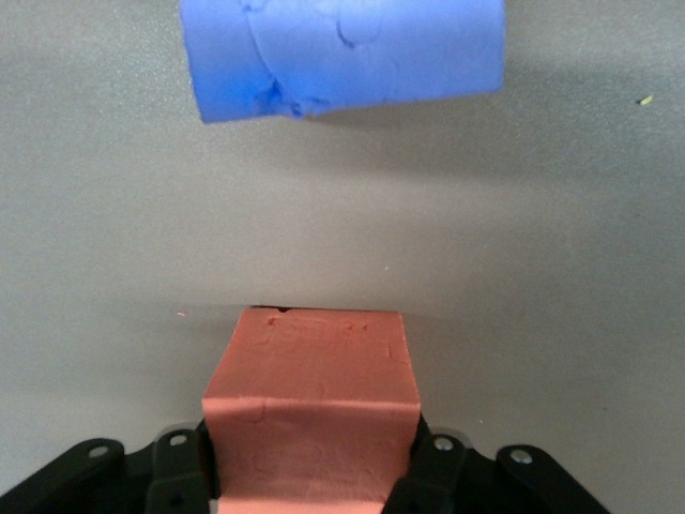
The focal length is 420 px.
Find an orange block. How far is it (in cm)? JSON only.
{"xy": [310, 402], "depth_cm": 11.1}
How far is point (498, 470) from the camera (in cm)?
10.7
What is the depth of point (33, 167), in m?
0.152
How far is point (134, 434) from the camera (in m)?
0.199
